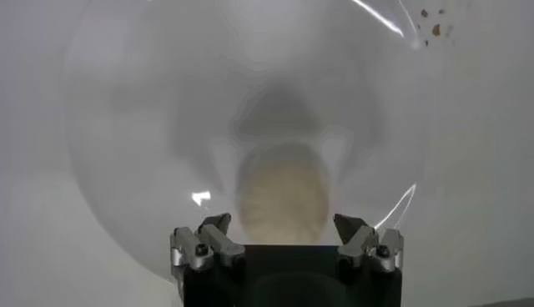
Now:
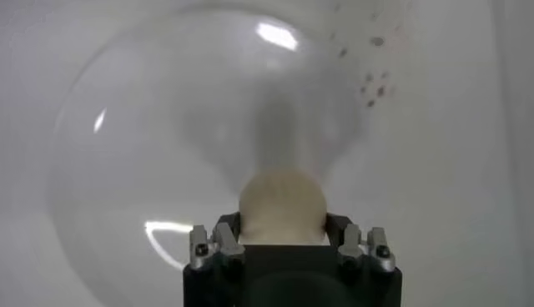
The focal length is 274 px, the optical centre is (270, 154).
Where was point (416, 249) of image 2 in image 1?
[462, 209]
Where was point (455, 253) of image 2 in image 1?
[504, 215]
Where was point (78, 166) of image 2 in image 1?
[95, 101]
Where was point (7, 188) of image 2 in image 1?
[17, 125]
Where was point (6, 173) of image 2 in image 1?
[15, 107]
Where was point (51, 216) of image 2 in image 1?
[66, 157]
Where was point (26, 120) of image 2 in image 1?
[34, 47]
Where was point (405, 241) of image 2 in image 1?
[450, 200]
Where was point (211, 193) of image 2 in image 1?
[242, 139]
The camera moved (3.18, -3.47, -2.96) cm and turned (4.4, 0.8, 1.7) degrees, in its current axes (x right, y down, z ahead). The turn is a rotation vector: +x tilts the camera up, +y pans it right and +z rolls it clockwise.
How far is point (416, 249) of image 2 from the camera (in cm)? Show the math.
Same point in image 1: (462, 209)
Lens distortion: small
Corrected for the turn = (462, 209) rotated by (-4.4, -0.8, -1.7) degrees = (462, 225)
Disparity in x = 462 - 416 = 46 px
Pixels from centre = 462 - 270 = 192 px
Depth = (focal length * move right - pixels from centre * move ahead) / disparity = (274 * 3.18 - 192 * (-2.96)) / 46 = (871.32 - (-568.32)) / 46 = 1439.64 / 46 = 31.3 cm
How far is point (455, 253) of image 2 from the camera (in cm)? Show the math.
Same point in image 1: (504, 215)
Lens distortion: small
Corrected for the turn = (504, 215) rotated by (-4.4, -0.8, -1.7) degrees = (504, 230)
Disparity in x = 504 - 455 = 49 px
Pixels from centre = 504 - 270 = 234 px
Depth = (focal length * move right - pixels from centre * move ahead) / disparity = (274 * 3.18 - 234 * (-2.96)) / 49 = (871.32 - (-692.64)) / 49 = 1563.96 / 49 = 31.9 cm
